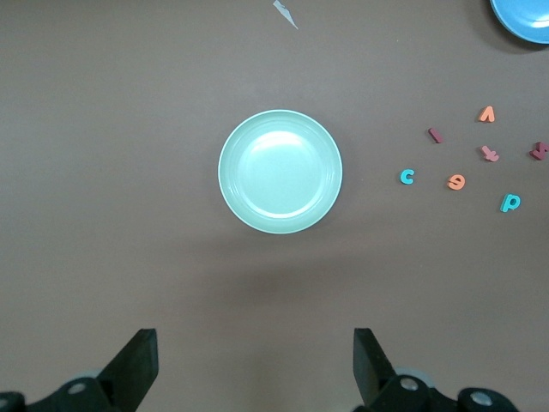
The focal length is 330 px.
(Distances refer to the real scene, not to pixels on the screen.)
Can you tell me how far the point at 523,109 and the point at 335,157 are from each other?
12.57 inches

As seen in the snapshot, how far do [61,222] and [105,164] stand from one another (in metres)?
0.132

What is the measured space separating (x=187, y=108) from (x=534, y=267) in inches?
25.89

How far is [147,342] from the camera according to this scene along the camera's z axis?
0.139 m

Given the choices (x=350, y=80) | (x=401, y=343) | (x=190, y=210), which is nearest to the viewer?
(x=350, y=80)

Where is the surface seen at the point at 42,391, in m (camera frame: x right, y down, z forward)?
(-0.443, 0.344, 0.623)

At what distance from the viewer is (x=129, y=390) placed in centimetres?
12.2

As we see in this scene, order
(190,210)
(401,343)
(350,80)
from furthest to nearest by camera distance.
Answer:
(401,343)
(190,210)
(350,80)

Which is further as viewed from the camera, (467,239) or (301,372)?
(301,372)

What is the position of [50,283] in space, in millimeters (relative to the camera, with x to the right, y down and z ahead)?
(-406, 132, 589)

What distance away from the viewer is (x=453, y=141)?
546mm

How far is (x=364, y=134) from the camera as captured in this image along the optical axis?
21.48 inches

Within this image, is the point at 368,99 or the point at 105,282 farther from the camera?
the point at 105,282

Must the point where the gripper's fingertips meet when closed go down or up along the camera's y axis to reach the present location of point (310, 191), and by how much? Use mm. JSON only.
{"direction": "up", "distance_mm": 92}

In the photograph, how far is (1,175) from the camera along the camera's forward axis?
0.559m

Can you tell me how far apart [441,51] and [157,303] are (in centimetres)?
63.9

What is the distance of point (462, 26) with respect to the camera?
0.518m

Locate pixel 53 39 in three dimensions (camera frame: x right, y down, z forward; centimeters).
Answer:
(-35.5, -27.1, 52.4)

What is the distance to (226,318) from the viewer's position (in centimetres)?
59.7

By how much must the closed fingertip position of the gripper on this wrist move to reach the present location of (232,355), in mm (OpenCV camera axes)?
(-73, 206, 445)

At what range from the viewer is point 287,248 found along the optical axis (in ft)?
1.891

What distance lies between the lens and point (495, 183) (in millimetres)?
557

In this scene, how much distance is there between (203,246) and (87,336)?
279 mm

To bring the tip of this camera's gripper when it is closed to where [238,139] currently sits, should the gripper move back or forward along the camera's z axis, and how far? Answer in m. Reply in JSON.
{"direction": "forward", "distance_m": 0.367}

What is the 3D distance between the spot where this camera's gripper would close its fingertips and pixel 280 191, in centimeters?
40.1

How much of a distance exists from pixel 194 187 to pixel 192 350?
30.0 centimetres

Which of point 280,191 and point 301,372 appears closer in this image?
point 280,191
